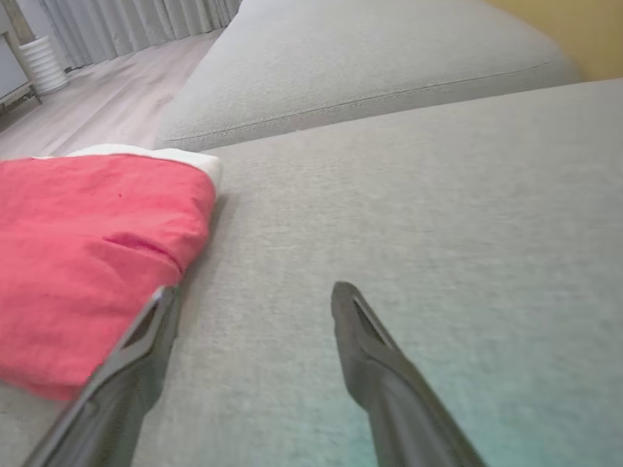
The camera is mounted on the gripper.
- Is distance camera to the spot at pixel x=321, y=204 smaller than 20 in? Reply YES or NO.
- YES
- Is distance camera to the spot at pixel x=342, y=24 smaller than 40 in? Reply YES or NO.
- YES
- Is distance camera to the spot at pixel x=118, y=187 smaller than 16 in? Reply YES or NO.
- YES
